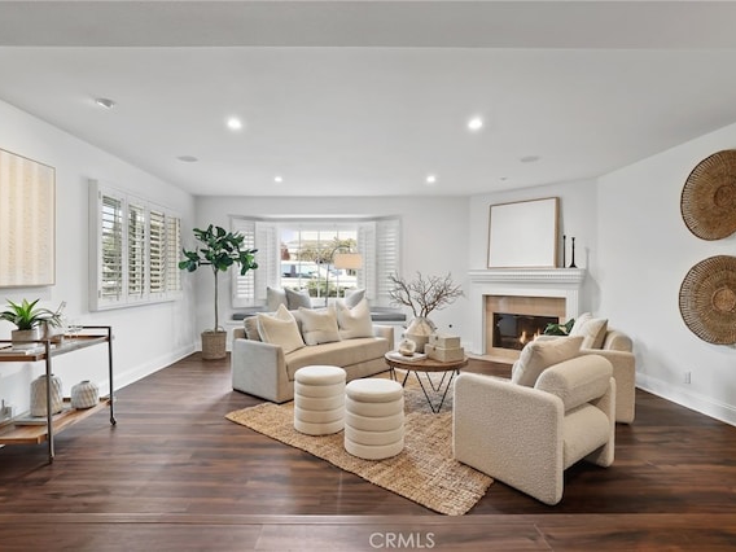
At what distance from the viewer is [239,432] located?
3148 millimetres

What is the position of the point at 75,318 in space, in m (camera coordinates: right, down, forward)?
(-2.74, 0.39, 3.66)

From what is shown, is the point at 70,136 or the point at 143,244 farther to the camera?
the point at 143,244

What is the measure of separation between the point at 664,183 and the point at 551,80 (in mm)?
2420

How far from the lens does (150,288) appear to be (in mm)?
4923

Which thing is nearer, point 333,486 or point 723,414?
point 333,486

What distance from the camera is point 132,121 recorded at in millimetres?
3227

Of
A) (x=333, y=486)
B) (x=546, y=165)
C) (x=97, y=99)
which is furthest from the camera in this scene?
(x=546, y=165)

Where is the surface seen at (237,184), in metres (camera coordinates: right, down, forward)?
(-1.82, -1.27, 5.51)

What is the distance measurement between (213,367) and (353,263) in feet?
7.92

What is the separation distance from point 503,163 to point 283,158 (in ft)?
8.10

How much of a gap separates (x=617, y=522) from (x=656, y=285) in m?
3.08

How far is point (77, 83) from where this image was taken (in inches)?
102

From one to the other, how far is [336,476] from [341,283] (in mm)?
4557

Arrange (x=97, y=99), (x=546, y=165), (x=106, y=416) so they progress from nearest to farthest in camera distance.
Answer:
(x=97, y=99), (x=106, y=416), (x=546, y=165)

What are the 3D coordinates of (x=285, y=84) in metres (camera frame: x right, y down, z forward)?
(-0.55, -1.26, 2.62)

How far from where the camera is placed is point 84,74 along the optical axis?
8.06ft

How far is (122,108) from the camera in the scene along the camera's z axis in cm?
297

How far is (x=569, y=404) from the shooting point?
2.28 meters

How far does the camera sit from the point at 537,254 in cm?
574

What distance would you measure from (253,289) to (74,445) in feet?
12.6

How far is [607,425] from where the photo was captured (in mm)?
2570

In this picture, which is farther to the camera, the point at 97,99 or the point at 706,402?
the point at 706,402
